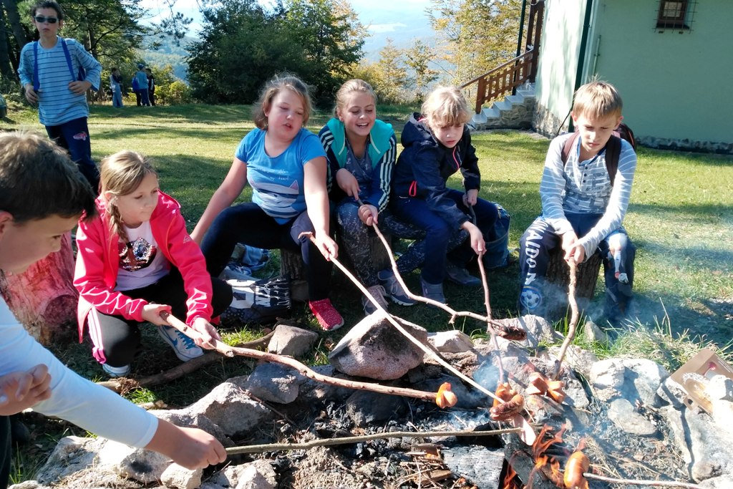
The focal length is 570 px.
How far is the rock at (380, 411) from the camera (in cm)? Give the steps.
Opposite edges: (345, 402), (405, 411)
Physical span ≈ 25.3 cm
Span in the image = √((405 − 345)² + (411 − 402)²) = 61 px
Distance from the camera = focal length × physical span ÷ span in the image = 570 × 25.3 ÷ 61 = 236.4 cm
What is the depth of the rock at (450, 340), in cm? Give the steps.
Opposite edges: (429, 344), (471, 339)
Physical span ≈ 19.8 cm
Span in the image = √((471 − 429)² + (344 − 339)²) = 42 px
Distance from the camera = focal length × physical span ÷ span in the image = 570 × 19.8 ÷ 42 = 268.7 cm
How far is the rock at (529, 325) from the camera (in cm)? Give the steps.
Opposite edges: (496, 320), (560, 335)
Physical span ≈ 32.5 cm
Span in the image = √((560 − 496)² + (335 − 320)²) = 66 px
Distance from the camera = focal length × physical span ÷ span in the image = 570 × 32.5 ÷ 66 = 280.7 cm
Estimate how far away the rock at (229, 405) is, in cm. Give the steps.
Opposite edges: (186, 407), (272, 415)
Physical span ≈ 35.9 cm
Span in the image = √((272 − 186)² + (415 − 407)²) = 86 px
Distance from the camera = focal length × physical span ÷ span in the image = 570 × 35.9 ÷ 86 = 237.9 cm
